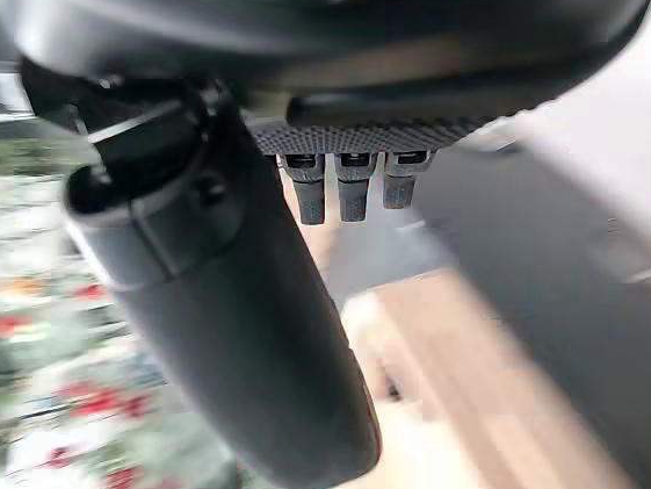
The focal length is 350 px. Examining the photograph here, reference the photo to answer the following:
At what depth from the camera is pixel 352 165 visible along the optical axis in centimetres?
12.8

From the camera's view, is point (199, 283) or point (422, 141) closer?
point (199, 283)

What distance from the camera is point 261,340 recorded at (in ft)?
0.22

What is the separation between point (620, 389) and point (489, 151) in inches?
17.27

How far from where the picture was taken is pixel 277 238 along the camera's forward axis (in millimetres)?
67

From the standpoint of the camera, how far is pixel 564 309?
42.5cm

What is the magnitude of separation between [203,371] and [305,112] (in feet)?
0.17

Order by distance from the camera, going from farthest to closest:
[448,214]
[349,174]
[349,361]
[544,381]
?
[448,214] → [544,381] → [349,174] → [349,361]

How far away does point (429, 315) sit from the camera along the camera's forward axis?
16.42 inches

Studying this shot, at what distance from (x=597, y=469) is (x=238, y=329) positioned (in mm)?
400

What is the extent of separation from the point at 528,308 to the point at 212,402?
1.457 feet

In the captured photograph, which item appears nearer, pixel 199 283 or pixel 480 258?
pixel 199 283

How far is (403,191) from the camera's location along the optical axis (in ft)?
0.47

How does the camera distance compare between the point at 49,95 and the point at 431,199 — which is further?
the point at 431,199

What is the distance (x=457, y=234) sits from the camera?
1.703 feet

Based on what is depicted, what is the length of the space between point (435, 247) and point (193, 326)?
542mm

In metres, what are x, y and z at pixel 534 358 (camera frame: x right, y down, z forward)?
(0.224, 0.122, 0.383)

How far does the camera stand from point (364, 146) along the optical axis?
9.1 cm

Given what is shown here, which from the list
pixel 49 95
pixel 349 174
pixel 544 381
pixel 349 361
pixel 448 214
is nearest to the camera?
pixel 49 95

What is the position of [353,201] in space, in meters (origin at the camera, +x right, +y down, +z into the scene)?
(0.012, -0.018, 0.148)

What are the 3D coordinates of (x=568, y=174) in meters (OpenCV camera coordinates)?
(0.411, -0.118, 0.618)

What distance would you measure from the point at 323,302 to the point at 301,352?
0.01 m

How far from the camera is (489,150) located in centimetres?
66.7
